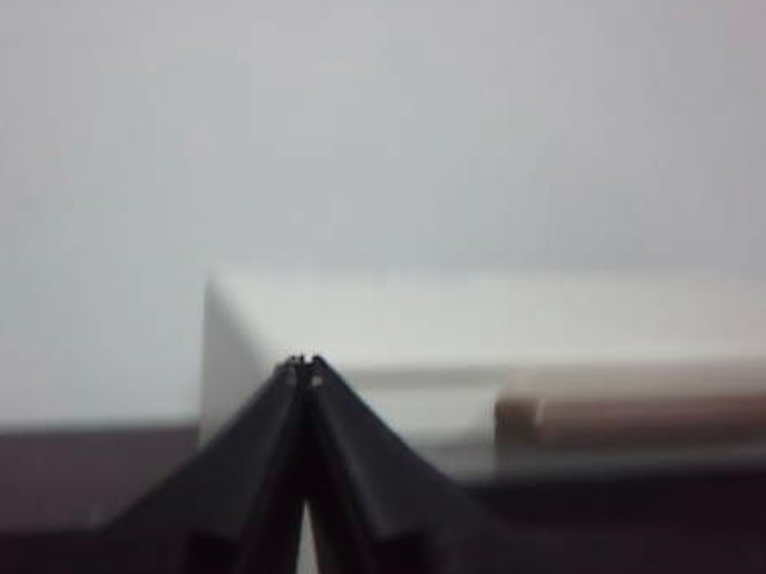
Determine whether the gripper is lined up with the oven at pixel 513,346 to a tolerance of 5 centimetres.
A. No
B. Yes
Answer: A
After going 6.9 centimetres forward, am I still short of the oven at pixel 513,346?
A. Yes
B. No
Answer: A
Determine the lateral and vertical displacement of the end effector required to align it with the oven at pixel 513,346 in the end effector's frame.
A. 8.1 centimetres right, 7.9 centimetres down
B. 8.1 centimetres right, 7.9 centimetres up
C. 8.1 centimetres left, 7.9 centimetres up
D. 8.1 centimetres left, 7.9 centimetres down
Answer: A
